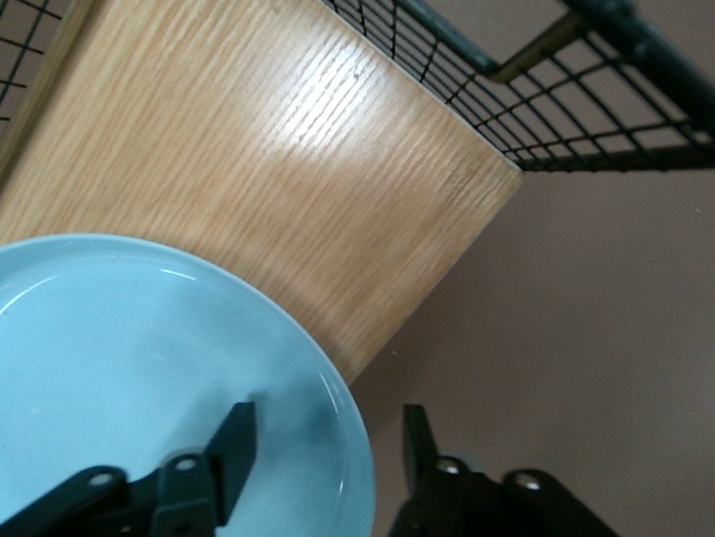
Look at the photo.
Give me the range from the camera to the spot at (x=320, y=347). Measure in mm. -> About 164 millimetres.
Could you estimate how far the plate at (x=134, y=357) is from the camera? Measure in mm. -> Around 163 millimetres.
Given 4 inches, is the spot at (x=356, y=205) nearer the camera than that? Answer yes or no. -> No
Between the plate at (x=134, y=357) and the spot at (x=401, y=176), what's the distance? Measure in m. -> Approximately 0.12 metres.
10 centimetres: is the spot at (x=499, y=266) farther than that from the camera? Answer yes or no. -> Yes
